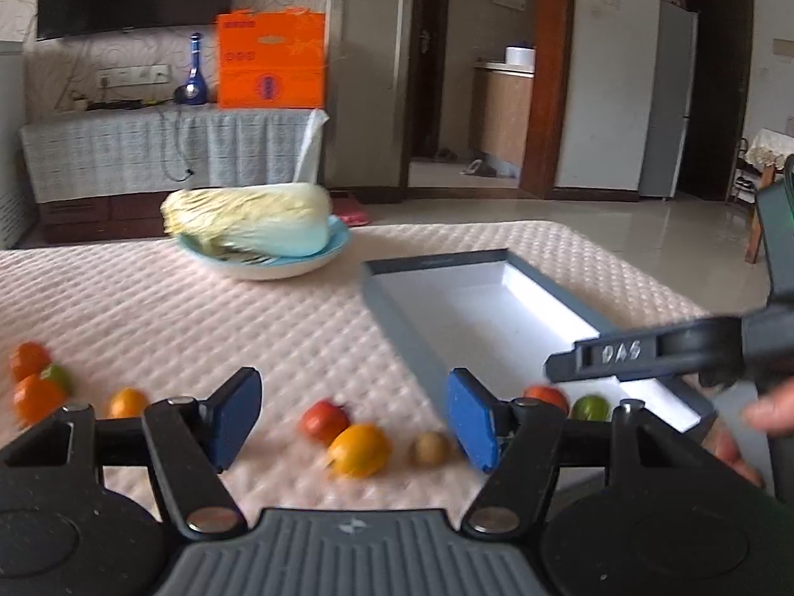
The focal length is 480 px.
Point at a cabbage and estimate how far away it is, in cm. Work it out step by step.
Location: (279, 219)
Edges: (246, 187), (246, 251)
Size in pixels = 251 − 187 = 64 px
Physical size ≈ 7.4 cm
Depth = focal length × physical size / size in pixels = 480 × 7.4 / 64 = 55.5 cm
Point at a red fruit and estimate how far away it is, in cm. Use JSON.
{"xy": [325, 420], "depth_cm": 28.7}
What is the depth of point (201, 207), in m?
0.531
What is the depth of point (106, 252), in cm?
55.8
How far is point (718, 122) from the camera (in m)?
3.196
